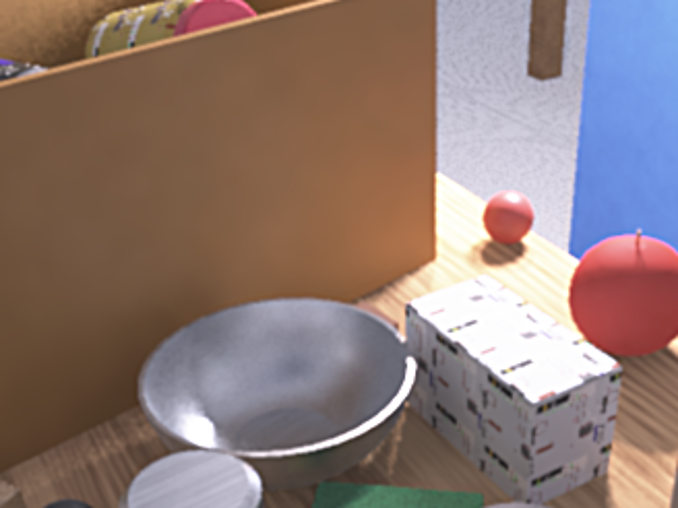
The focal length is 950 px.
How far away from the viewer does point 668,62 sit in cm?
176.8

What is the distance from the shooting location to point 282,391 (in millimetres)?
617

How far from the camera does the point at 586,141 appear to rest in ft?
6.67

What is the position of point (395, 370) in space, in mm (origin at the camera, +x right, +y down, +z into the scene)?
(35, 71, 577)

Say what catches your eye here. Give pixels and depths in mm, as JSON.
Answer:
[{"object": "ball", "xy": [507, 217], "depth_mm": 771}]

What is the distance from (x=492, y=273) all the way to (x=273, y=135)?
0.23 m

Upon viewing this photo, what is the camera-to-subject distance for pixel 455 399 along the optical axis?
550 millimetres

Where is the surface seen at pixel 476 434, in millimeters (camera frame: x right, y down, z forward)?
(79, 104, 540)

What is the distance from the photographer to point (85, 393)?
1.953 feet

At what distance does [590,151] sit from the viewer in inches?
79.80

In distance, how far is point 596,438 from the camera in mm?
519

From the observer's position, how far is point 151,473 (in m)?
0.36
